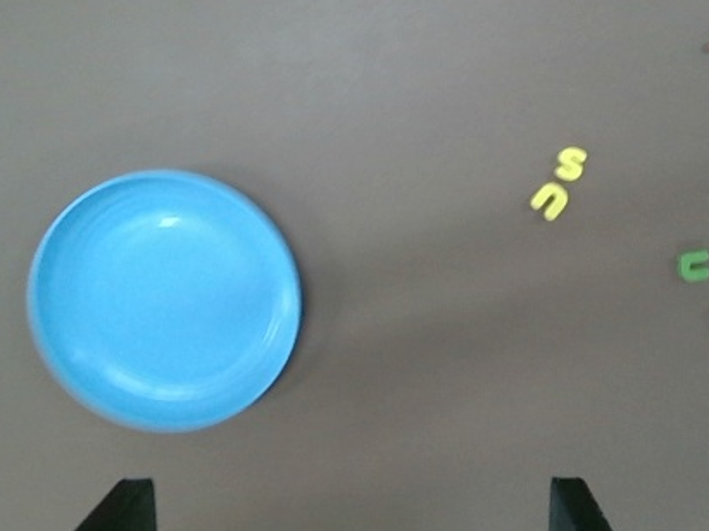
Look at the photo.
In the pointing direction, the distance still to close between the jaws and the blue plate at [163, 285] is thirty-five centimetres.
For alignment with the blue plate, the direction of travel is left.
